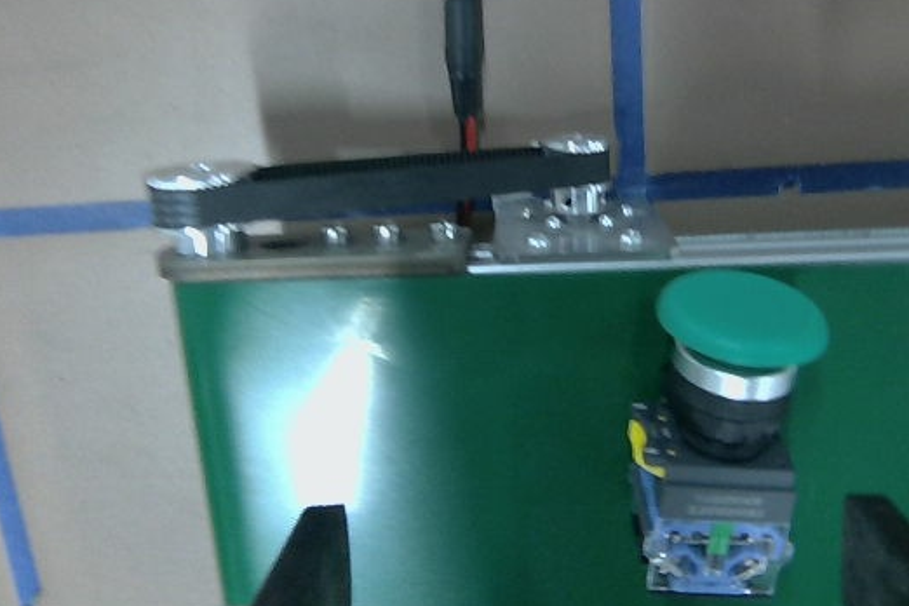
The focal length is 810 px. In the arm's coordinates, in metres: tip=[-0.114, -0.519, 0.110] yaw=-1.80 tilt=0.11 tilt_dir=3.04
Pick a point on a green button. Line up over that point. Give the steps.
Green button: pixel (742, 319)
Where the gripper would land: (569, 395)
Offset right in the picture ≈ 0.043 m
Offset up in the picture ≈ 0.024 m
Picture right, in the arm's axes = (cos(yaw), sin(yaw)) = (cos(-1.80), sin(-1.80)) = (-0.227, -0.974)
Picture up, in the arm's axes = (-sin(yaw), cos(yaw)) = (0.974, -0.227)
Move = offset right * picture right + offset up * picture up = 0.043 * (-0.227, -0.974) + 0.024 * (0.974, -0.227) = (0.014, -0.047) m
Target = tip + move = (-0.114, -0.519) + (0.014, -0.047) = (-0.100, -0.566) m
Length of the move = sqrt(0.014^2 + (-0.047)^2) = 0.049 m
Lined up to begin with (within 0.02 m)? 0.049 >= 0.02, so no
